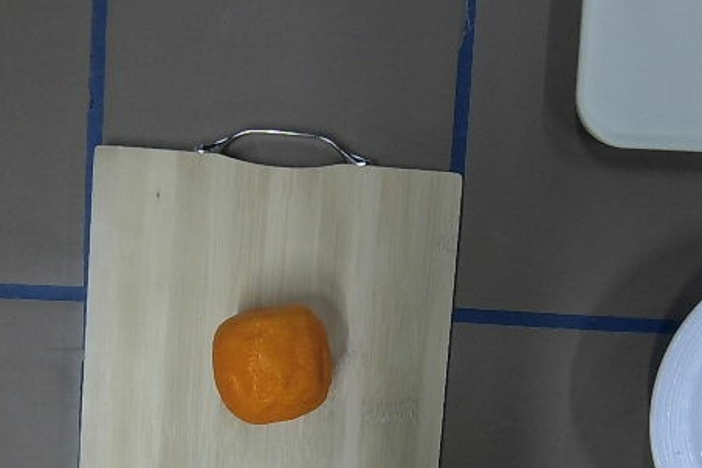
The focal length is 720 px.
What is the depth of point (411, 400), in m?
0.488
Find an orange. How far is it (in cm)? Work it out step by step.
Position in the image: (273, 363)
Edge pixels: (215, 372), (330, 357)
Span in the image = sqrt((330 - 215)^2 + (372 - 357)^2) = 116 px
Actual span ≈ 6.9 cm
Depth = focal length * actual span / span in the image = 720 * 6.9 / 116 = 42.8 cm
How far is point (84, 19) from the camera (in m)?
0.469
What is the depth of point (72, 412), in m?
0.494
